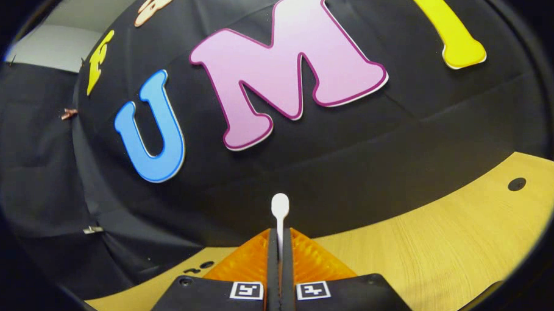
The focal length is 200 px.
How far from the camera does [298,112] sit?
0.355 meters

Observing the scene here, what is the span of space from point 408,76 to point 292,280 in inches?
15.47

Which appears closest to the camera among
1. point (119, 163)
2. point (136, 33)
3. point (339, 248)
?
point (339, 248)

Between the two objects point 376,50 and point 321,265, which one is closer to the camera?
point 321,265

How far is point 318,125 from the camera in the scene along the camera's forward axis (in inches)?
13.96

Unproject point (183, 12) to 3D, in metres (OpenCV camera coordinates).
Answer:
(-0.267, -0.461, 0.365)

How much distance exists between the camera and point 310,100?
0.346 metres

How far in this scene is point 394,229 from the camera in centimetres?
33.2

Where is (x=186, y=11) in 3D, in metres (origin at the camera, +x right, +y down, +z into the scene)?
(-0.256, -0.461, 0.362)

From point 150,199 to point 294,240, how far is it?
0.607m

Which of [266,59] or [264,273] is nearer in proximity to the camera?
[264,273]

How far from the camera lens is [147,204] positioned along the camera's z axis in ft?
1.803

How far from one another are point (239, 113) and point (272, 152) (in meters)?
0.114

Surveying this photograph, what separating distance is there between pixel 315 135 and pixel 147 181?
1.725 ft

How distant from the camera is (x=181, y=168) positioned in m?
0.471

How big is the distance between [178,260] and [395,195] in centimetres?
75.6

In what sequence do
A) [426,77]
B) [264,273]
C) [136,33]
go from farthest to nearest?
[136,33] → [426,77] → [264,273]

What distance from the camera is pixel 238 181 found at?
0.434m

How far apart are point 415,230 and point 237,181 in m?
0.403

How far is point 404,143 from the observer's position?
317 millimetres

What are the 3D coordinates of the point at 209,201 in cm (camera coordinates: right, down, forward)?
(-17.5, 13.9, 47.8)

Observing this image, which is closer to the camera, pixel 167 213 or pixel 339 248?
pixel 339 248

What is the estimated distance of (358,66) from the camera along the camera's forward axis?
305 millimetres
